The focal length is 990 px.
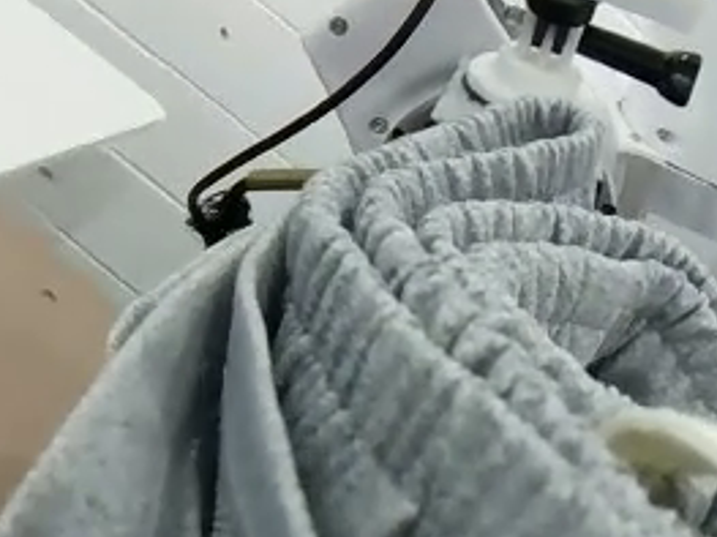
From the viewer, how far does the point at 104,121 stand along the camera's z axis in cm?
111.9

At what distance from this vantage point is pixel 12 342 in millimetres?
657

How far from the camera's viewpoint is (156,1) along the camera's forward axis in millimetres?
1640

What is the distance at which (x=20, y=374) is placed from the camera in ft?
2.08
